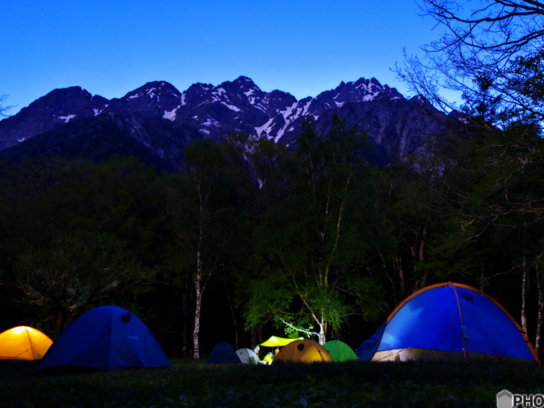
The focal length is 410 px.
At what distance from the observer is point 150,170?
3988 cm

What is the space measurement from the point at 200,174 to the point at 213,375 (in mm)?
19821

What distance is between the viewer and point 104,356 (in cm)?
1086

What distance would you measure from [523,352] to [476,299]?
5.37ft

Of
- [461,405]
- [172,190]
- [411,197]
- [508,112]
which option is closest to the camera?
[461,405]

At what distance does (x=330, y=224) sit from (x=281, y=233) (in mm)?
2588

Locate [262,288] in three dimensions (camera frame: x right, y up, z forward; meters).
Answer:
(-0.48, -4.50, 21.80)

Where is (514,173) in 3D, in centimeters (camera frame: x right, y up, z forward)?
(514, 65, 853)

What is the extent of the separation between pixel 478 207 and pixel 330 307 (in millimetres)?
12457

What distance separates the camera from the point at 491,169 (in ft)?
28.4

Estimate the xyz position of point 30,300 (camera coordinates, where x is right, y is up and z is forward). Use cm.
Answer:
(-1172, -471, 2045)

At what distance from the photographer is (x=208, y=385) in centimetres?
526

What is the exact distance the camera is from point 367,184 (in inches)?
862

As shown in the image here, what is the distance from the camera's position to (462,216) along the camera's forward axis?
9260mm

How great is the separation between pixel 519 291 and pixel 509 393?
30.3m

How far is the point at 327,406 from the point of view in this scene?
381 cm

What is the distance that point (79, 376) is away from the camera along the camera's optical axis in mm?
7976

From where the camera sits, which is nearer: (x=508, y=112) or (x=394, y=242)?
(x=508, y=112)

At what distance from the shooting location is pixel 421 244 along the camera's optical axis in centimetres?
2589

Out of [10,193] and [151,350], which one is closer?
[151,350]

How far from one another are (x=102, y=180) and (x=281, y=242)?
2051cm

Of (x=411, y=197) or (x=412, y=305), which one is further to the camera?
(x=411, y=197)

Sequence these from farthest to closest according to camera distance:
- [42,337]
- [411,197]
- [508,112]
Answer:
[411,197] → [42,337] → [508,112]
